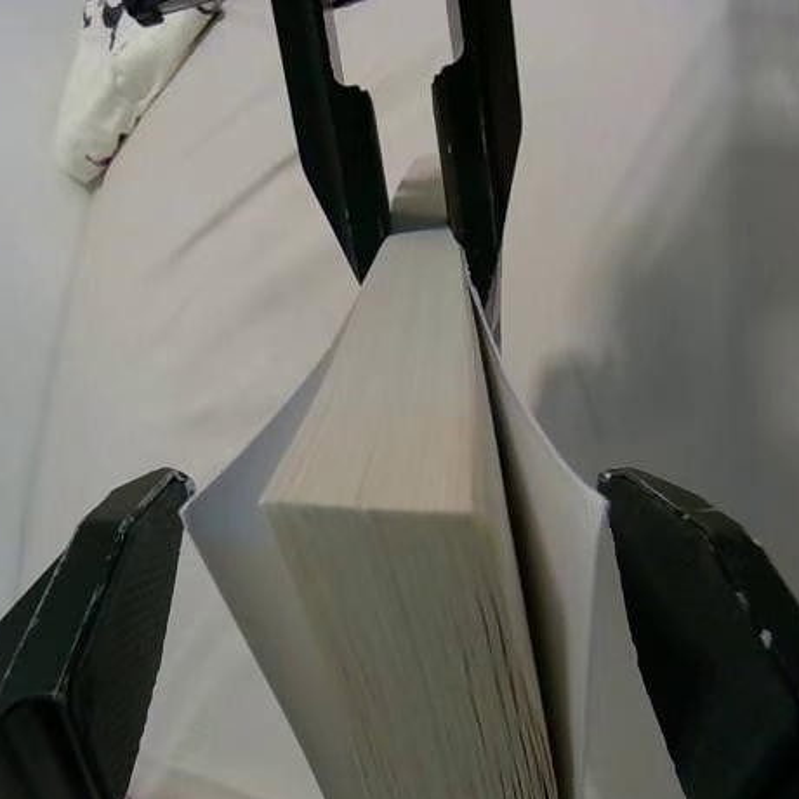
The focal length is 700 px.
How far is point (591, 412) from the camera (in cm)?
28.7
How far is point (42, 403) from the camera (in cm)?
93.8
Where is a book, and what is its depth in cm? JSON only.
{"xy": [396, 542], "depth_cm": 6.9}
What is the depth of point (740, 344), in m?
0.265
